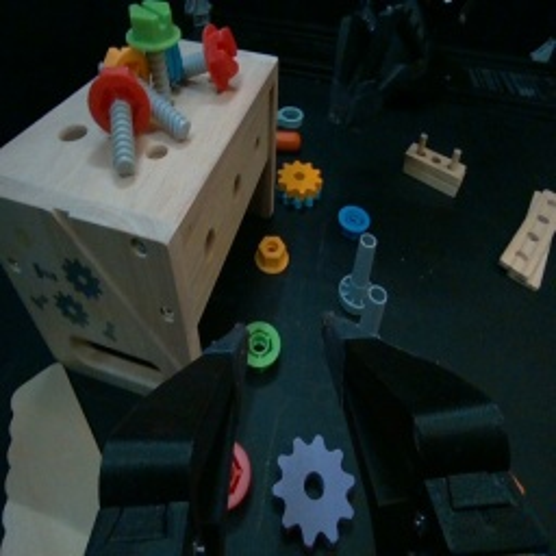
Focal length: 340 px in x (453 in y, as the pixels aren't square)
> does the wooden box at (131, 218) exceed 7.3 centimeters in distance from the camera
yes
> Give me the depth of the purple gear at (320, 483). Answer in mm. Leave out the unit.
211
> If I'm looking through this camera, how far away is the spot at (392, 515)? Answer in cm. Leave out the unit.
9.9
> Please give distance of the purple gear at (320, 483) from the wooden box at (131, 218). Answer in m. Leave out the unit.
0.159
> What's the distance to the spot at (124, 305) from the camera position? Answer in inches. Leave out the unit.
7.2
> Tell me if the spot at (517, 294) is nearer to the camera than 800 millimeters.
yes
